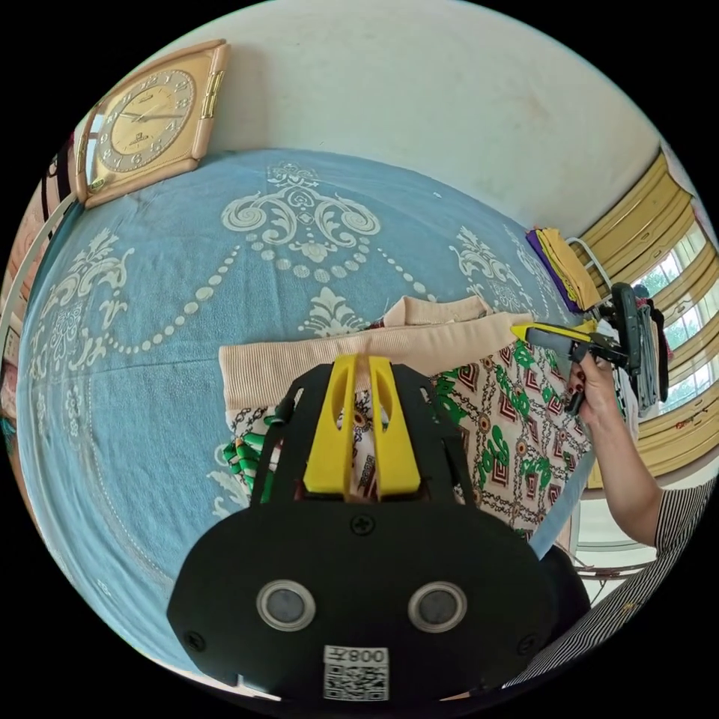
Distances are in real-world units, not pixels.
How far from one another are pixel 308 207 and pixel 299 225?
0.070 m

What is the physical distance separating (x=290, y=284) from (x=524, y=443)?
1.567ft

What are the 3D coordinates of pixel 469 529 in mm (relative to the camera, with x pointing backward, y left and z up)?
(-44, -30, -45)

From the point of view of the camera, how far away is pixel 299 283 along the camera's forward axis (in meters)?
0.271

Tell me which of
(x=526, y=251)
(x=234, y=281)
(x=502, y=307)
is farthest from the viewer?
(x=526, y=251)

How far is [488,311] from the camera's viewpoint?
381mm

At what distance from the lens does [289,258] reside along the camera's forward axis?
27.9 centimetres

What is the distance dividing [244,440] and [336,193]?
0.497 m

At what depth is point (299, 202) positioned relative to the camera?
0.328 m

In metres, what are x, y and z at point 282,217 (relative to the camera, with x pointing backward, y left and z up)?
(-0.302, 0.141, 0.265)

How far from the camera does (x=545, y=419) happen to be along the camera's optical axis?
0.350m

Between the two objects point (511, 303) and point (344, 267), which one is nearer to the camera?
point (344, 267)

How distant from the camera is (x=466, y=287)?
400mm

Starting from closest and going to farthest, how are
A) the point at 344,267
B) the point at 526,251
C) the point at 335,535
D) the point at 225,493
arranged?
the point at 335,535, the point at 225,493, the point at 344,267, the point at 526,251

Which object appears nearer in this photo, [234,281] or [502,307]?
[234,281]

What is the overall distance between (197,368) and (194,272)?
0.481ft

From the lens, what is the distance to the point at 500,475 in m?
0.267

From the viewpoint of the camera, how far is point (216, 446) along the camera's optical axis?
175mm

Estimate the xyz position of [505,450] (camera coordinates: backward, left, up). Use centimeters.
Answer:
(-28.7, -24.0, -14.0)

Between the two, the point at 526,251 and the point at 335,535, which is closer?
the point at 335,535

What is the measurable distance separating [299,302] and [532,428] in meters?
0.478

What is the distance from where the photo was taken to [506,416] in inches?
12.19

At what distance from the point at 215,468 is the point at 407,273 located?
39.8 centimetres
